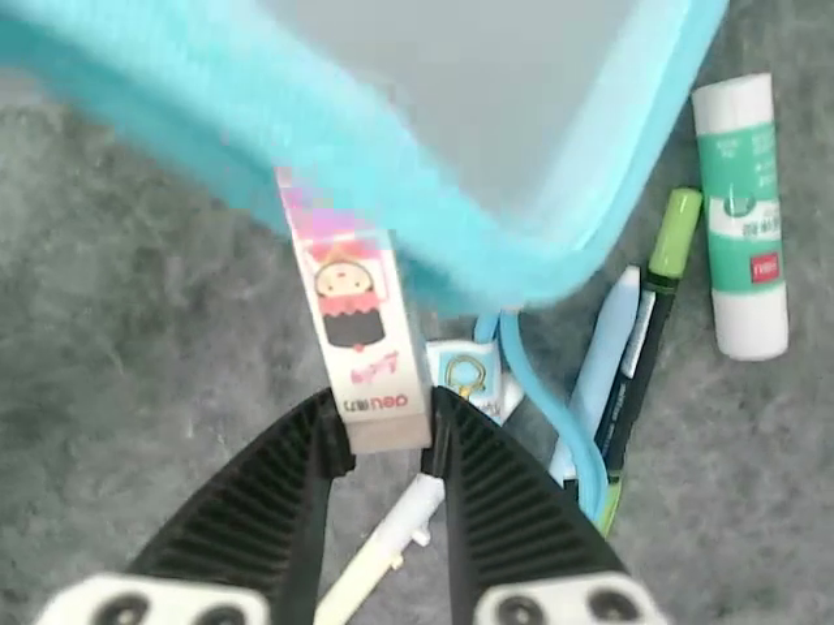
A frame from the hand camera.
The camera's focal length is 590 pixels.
What is the Euclidean distance between the pink eraser at x=355, y=327 and the green pen at x=654, y=293?
=> Around 11.3 cm.
Please, the length of the glue stick at x=742, y=215?
=> Approximately 8.3 cm.
How much distance separates the camera from the glue stick at x=742, y=215?
=> The depth is 16.8 cm.
Which is nearer to us in this shot, the blue pen at x=598, y=383 or the pink eraser at x=355, y=327?
=> Going with the pink eraser.
